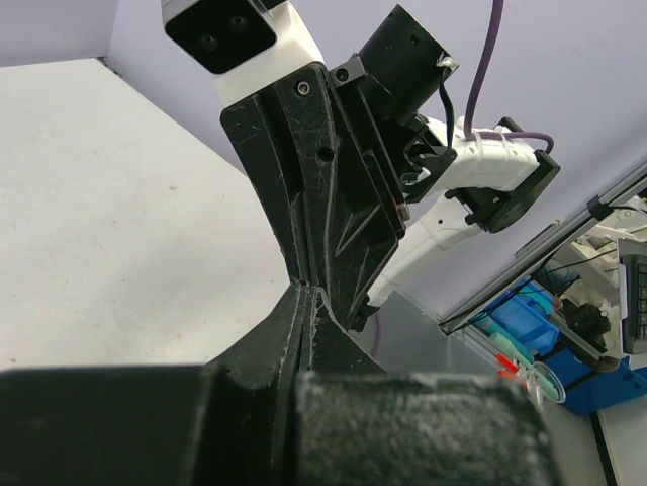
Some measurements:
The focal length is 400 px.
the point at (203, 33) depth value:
7.3 inches
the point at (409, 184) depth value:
12.4 inches
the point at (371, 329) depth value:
31.1 inches
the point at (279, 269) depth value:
29.9 inches
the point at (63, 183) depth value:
24.7 inches
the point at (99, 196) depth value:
25.5 inches
